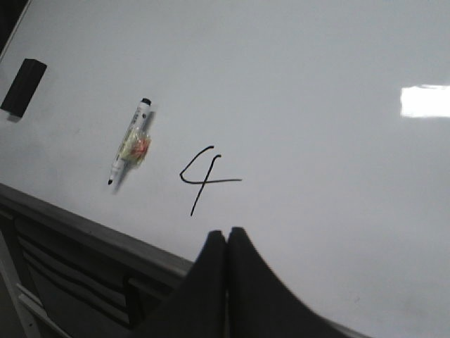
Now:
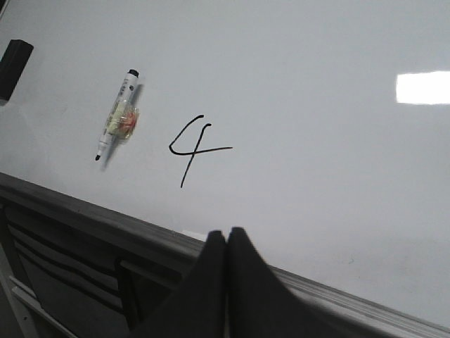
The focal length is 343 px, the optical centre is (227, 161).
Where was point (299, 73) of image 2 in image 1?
[305, 112]
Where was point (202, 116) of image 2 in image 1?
[213, 147]
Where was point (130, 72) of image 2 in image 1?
[143, 100]
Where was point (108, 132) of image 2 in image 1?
[121, 158]
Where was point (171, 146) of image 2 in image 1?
[181, 174]
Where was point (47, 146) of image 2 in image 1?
[60, 166]
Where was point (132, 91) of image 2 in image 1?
[145, 118]
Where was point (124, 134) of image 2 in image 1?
[135, 159]
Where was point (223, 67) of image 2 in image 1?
[232, 101]
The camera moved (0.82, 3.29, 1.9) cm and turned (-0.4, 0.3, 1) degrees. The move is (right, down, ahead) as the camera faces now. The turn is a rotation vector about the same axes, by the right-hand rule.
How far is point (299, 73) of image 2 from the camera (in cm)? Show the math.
Same point in image 1: (305, 112)
Lens distortion: small
Without the rotation = (305, 112) rotated by (0.4, -0.3, -1) degrees = (302, 108)
Disparity in y = 108 − 73 = 35 px
Pixels from centre = 108 − 161 = -53 px
Depth = (focal length × move down − pixels from centre × move ahead) / disparity = (343 × 3.29 − (-53) × 1.9) / 35 = (1128.47 − (-100.7)) / 35 = 1229.17 / 35 = 35.1 cm
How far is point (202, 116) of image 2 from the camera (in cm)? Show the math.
Same point in image 1: (213, 147)
Lens distortion: small
Without the rotation = (213, 147) rotated by (0.4, -0.3, -1) degrees = (211, 145)
Disparity in y = 145 − 116 = 29 px
Pixels from centre = 145 − 161 = -16 px
Depth = (focal length × move down − pixels from centre × move ahead) / disparity = (343 × 3.29 − (-16) × 1.9) / 29 = (1128.47 − (-30.4)) / 29 = 1158.87 / 29 = 40.0 cm
